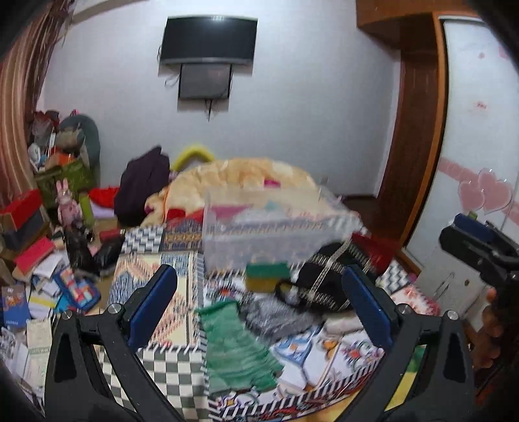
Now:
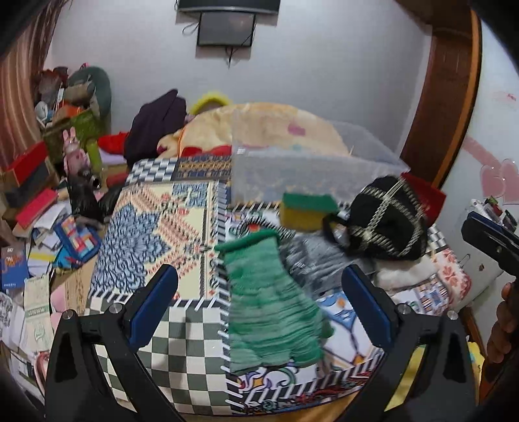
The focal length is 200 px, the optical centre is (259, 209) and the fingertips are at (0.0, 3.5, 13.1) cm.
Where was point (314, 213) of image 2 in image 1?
[270, 279]
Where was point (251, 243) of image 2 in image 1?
[219, 308]
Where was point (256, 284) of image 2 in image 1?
[222, 335]
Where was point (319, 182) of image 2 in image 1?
[282, 247]
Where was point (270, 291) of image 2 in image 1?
[232, 340]
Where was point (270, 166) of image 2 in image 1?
[238, 241]
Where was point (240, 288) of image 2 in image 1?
[212, 338]
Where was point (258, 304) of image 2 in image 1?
[224, 348]
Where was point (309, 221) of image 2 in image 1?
[265, 286]
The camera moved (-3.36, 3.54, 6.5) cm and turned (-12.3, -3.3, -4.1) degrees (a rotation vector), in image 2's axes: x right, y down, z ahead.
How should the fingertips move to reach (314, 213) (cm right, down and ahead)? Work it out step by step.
Match in image 1: (270, 279)
Lens distortion: small
With the camera's turn undone = (270, 279) rotated by (12.3, 3.3, 4.1) degrees = (277, 235)
Parallax in x = 277 − 314 = -37 px
Pixels from centre = 277 − 259 = 18 px
Depth = (focal length × move right − pixels from centre × move ahead) / parallax = (200 × (-3.36) − 18 × 6.5) / (-37) = (-672 − 117) / (-37) = -789 / (-37) = 21.3 cm
Right of the camera = (x − centre x) × depth / focal length = (314 − 259) × 21.3 / 200 = 5.9 cm
Down from the camera = (y − centre y) × depth / focal length = (213 − 209) × 21.3 / 200 = 0.4 cm
Offset = (right, down, depth) − fingertips = (5.9, 0.4, 21.3) − (0.0, 3.5, 13.1) = (5.9, -3.1, 8.2) cm
If I closed now, would that point be between the fingertips? no
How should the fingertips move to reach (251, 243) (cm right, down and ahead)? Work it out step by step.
Match in image 1: (219, 308)
Lens distortion: too large to triangulate
Depth ≈ 15.5 cm
Right of the camera = (x − centre x) × depth / focal length = (251 − 259) × 15.5 / 200 = -0.6 cm
Down from the camera = (y − centre y) × depth / focal length = (243 − 209) × 15.5 / 200 = 2.6 cm
Offset = (right, down, depth) − fingertips = (-0.6, 2.6, 15.5) − (0.0, 3.5, 13.1) = (-0.6, -0.9, 2.4) cm
If I closed now, would that point be between the fingertips? no
